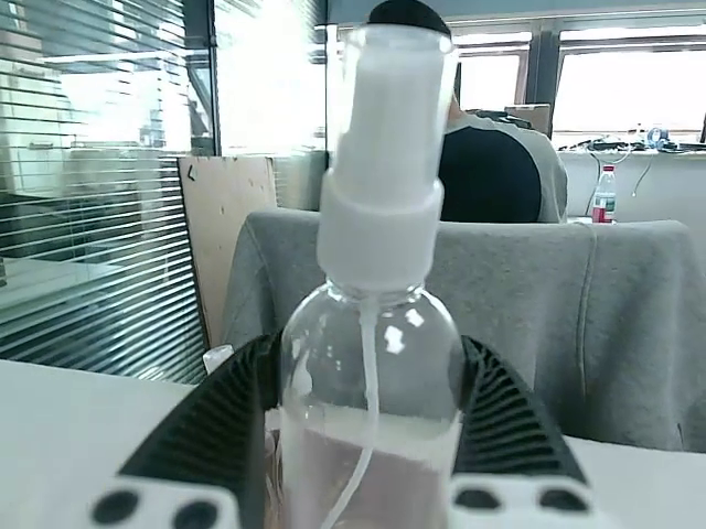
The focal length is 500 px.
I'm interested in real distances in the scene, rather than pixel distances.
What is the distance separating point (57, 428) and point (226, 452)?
20.87 inches

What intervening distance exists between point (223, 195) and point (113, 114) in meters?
0.368

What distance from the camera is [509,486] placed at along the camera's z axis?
7.9 cm

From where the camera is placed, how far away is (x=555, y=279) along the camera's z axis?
49.0 cm

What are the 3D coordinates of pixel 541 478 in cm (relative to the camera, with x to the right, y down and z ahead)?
(2.9, 3.5, 8.1)

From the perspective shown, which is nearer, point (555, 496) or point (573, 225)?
point (555, 496)

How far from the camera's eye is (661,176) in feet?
7.420

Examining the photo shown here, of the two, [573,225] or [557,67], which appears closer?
[573,225]

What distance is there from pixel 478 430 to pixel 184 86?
1446 mm

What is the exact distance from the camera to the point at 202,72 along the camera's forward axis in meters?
1.416

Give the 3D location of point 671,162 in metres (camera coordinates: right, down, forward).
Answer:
(1.387, -0.460, 2.240)

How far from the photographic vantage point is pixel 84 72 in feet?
3.434

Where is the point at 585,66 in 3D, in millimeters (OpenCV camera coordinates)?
(1031, -918, 2309)

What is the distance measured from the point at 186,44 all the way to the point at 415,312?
1.460 meters

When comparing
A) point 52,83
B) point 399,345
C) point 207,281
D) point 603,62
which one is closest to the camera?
point 399,345

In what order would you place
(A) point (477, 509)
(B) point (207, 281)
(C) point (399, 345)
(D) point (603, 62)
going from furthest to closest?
(D) point (603, 62) → (B) point (207, 281) → (C) point (399, 345) → (A) point (477, 509)

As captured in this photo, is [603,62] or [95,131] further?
[603,62]

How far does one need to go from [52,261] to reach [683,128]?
2473mm

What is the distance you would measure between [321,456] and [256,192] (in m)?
1.542

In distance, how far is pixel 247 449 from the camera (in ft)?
0.300

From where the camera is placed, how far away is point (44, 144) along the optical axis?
3.172 feet

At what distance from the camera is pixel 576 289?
497 millimetres

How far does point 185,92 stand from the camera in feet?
4.429
